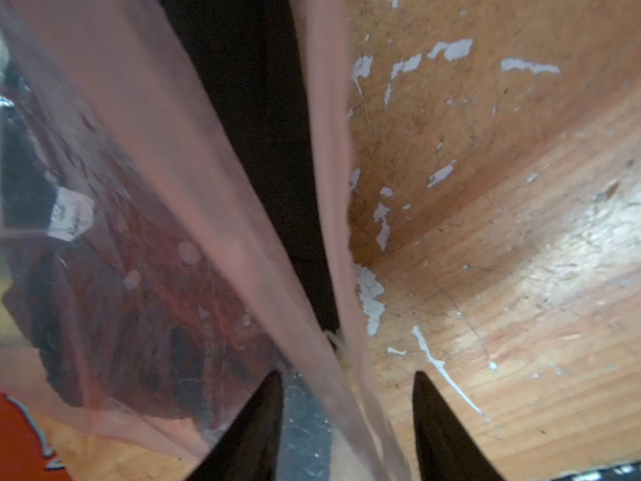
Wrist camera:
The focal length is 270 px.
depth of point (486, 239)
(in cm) 10.9cm, roughly.
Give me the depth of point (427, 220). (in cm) The camera is 11.8cm from point (427, 220).
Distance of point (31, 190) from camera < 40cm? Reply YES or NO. YES
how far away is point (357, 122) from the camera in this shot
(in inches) The depth is 4.8in.
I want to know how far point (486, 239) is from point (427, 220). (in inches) Somewhere around 1.0in.
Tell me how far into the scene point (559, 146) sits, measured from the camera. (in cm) 9.1cm.
